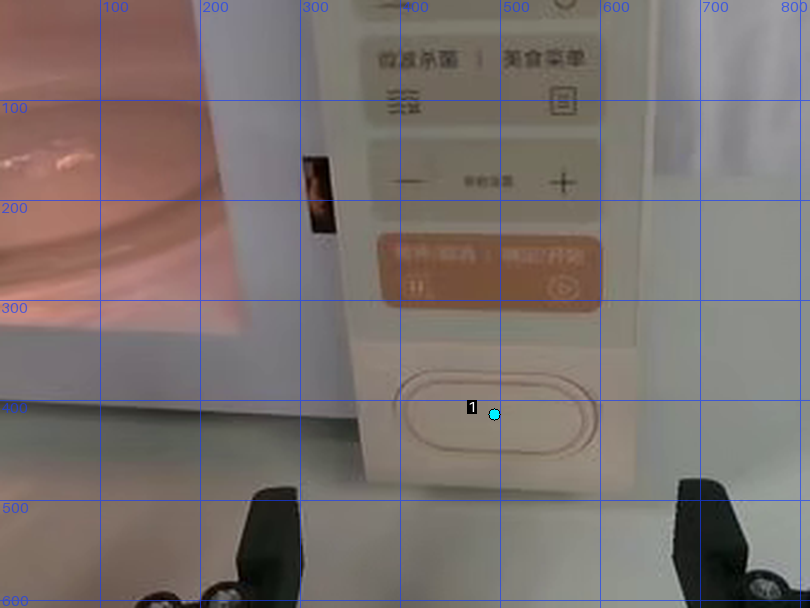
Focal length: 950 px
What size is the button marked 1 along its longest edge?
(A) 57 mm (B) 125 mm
(A) 57 mm
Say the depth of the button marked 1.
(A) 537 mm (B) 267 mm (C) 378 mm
(B) 267 mm
